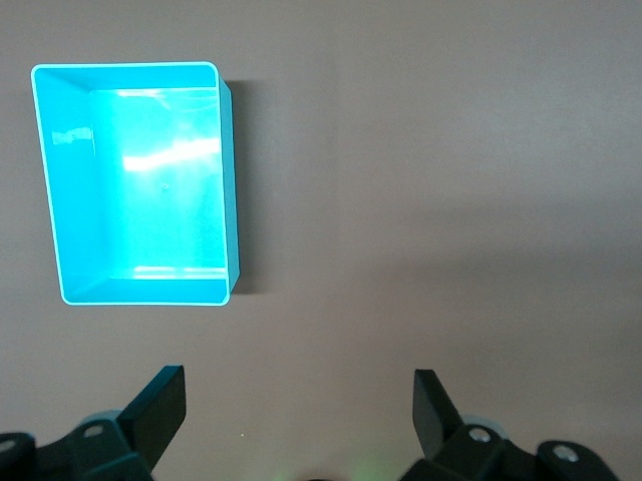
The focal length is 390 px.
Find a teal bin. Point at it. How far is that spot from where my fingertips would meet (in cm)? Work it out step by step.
Where the fingertips would meet: pixel (299, 391), depth ≈ 16.4 cm
Teal bin: pixel (136, 145), depth ≈ 60.1 cm
Forward = object depth - fingertip depth = 60.1 - 16.4 = 43.7 cm
Right of the fingertips ≈ -28.1 cm
Down from the fingertips ≈ -21.7 cm
Total distance = sqrt(forward^2 + right^2 + down^2) = sqrt(43.7^2 + (-28.1)^2 + (-21.7)^2) = 56.3 cm
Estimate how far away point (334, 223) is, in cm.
61.7
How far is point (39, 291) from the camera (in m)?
0.648
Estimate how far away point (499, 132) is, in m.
0.585
